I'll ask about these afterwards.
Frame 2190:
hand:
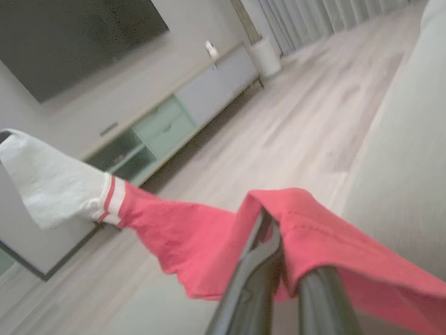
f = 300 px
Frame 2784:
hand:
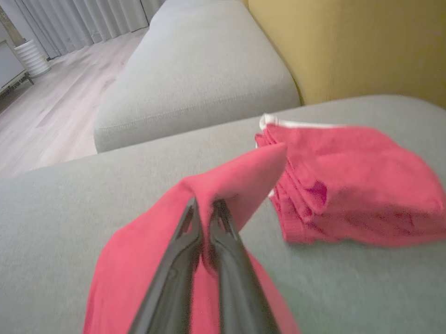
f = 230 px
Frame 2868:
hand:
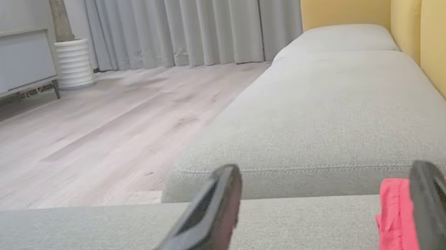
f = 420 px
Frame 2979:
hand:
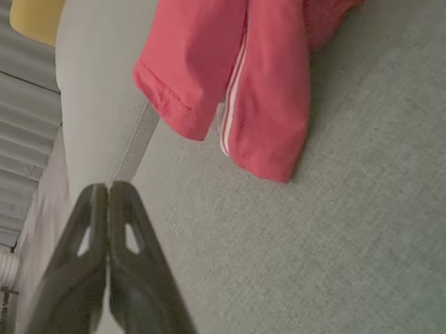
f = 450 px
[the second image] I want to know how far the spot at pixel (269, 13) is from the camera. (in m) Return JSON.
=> {"estimate_m": 0.81}
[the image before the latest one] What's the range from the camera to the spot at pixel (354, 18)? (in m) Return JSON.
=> {"estimate_m": 2.77}
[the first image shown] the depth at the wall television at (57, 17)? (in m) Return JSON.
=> {"estimate_m": 2.27}
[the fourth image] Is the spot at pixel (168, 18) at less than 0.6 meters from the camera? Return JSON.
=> {"estimate": true}
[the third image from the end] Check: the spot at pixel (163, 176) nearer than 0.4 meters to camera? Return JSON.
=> {"estimate": true}
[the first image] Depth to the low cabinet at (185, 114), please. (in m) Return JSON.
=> {"estimate_m": 2.51}
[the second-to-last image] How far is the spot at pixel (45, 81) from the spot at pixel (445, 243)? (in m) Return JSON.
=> {"estimate_m": 3.43}
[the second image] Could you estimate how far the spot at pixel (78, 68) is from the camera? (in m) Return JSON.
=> {"estimate_m": 2.54}
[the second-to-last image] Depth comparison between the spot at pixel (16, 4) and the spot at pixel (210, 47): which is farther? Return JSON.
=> {"estimate": "spot at pixel (210, 47)"}
